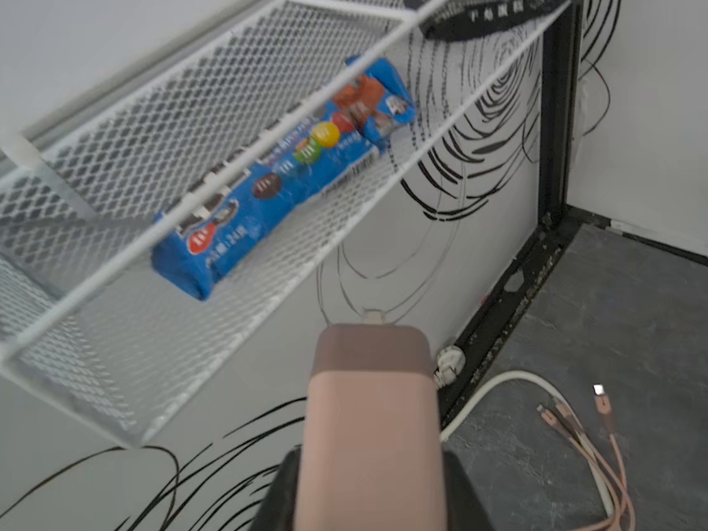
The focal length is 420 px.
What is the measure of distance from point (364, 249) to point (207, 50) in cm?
21.5

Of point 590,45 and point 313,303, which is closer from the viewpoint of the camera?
point 313,303

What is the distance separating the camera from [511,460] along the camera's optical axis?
0.413 metres

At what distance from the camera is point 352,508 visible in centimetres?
7.4

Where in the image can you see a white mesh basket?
[84,264]

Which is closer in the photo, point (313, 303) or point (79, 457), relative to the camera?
point (79, 457)

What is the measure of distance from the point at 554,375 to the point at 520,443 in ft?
0.253

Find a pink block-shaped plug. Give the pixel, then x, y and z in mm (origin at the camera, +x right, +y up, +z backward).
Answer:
[370, 401], at (4, -25, -87)

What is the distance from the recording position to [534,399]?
17.22 inches

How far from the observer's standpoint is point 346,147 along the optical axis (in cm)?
16.1

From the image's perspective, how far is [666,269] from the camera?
1.565ft

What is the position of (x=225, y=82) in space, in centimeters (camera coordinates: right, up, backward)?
(-5.5, 7.4, -17.9)

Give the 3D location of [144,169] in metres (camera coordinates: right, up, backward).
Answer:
(-0.083, 0.036, -0.169)

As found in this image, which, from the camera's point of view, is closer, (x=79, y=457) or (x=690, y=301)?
(x=79, y=457)

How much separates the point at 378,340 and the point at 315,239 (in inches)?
2.74

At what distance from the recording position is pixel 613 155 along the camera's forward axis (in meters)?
0.516

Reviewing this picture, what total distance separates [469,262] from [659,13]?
30.6cm

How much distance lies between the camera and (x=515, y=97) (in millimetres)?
442

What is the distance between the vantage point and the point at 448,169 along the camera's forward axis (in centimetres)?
40.5
